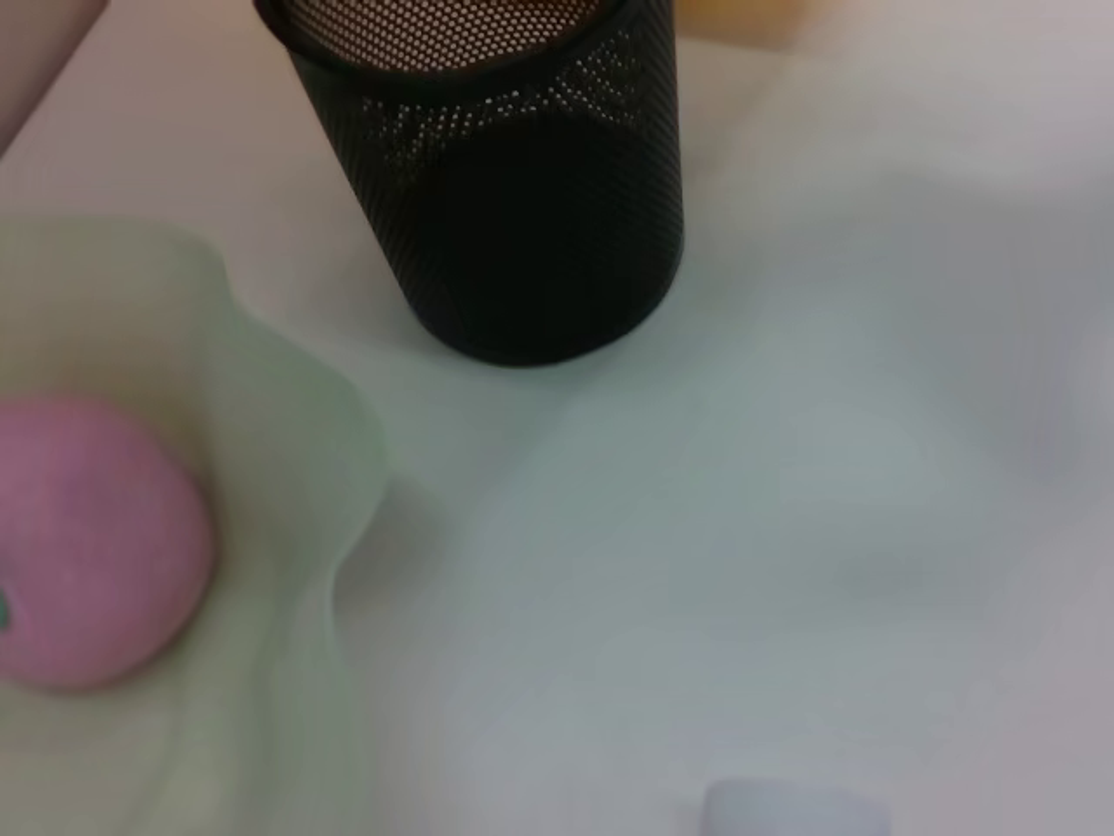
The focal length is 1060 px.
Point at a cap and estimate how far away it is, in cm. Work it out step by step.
Location: (792, 812)
Endpoints: (702, 807), (883, 807)
Apparent size = 883 - 702 = 181 px
Physical size ≈ 3.6 cm
Distance = focal length × physical size / apparent size = 1060 × 3.6 / 181 = 21.1 cm
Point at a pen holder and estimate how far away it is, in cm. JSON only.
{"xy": [495, 176], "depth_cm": 20.7}
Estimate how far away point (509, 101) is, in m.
0.190
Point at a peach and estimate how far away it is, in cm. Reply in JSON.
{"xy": [87, 540], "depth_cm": 22.0}
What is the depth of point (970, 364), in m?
0.254
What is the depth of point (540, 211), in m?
0.219
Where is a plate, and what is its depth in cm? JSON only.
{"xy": [261, 521], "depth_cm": 24.6}
